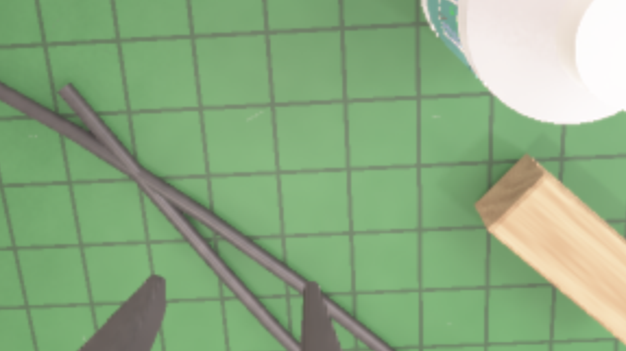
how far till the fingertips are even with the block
0.11 m.
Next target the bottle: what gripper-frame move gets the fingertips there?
0.07 m right, then 0.06 m up, then 0.02 m forward.
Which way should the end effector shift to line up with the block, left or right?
Right.
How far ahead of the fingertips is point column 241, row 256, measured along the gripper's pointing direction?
0.14 m.
